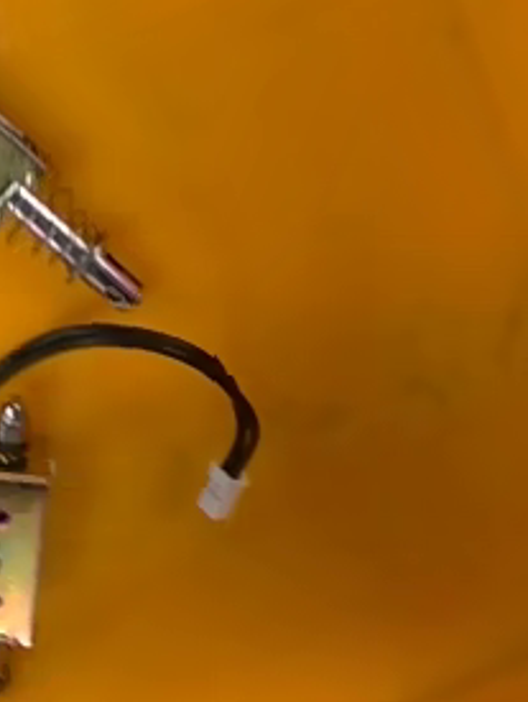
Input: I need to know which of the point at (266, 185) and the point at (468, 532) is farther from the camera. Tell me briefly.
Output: The point at (468, 532).
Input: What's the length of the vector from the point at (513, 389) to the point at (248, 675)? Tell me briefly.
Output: Roughly 0.069 m in a straight line.
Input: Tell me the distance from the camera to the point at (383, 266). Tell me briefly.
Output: Approximately 0.163 m.
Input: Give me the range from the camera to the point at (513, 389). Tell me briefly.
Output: 0.175 m.
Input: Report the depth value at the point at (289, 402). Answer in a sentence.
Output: The point at (289, 402) sits about 0.168 m away.
